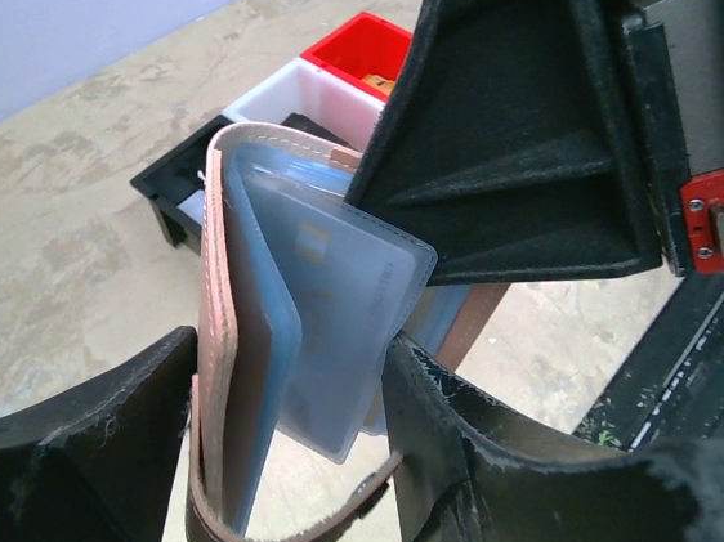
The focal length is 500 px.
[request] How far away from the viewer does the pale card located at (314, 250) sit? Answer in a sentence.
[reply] From where the picture was taken, the pale card located at (314, 250) is about 12.9 centimetres away.
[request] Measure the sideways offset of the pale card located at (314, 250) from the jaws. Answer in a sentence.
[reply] Seen from the wrist camera, the pale card located at (314, 250) is offset from the fingertips by 0.7 centimetres right.
